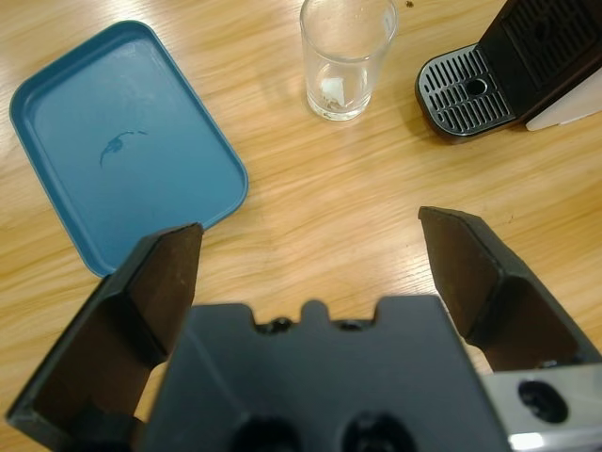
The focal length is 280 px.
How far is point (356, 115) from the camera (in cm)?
27.9
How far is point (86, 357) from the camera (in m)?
0.063
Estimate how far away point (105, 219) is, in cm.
26.8
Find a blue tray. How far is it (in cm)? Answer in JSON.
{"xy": [133, 160], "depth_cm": 27.4}
